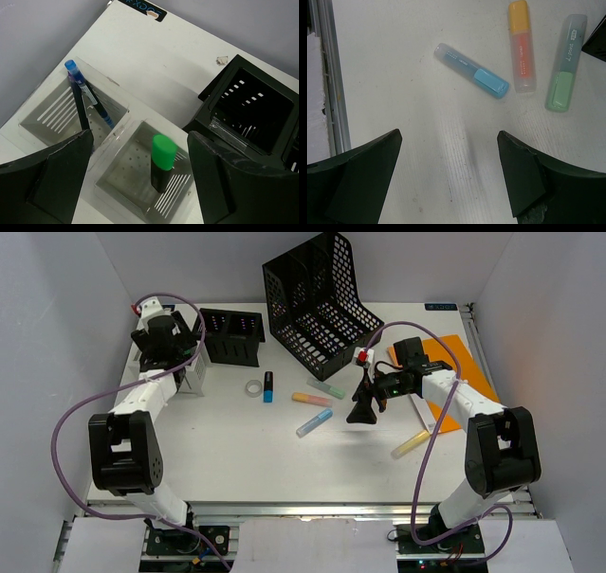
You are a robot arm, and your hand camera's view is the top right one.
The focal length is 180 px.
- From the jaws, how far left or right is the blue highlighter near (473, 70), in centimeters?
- 2.7 centimetres to the right, approximately.
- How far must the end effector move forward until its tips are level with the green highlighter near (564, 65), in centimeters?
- Looks like 9.7 centimetres.
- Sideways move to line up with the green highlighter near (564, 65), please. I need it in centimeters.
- Something like 13.1 centimetres to the right.
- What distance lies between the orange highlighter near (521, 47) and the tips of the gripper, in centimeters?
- Around 15.3 centimetres, I'd say.
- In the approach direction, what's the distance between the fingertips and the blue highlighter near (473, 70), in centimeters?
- Close to 11.7 centimetres.
